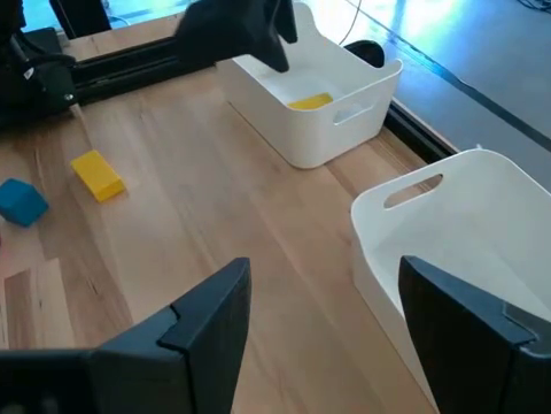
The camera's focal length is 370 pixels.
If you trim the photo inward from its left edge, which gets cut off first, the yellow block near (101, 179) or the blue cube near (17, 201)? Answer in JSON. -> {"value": "the blue cube"}
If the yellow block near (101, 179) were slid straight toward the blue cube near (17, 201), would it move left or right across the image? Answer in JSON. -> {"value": "left"}
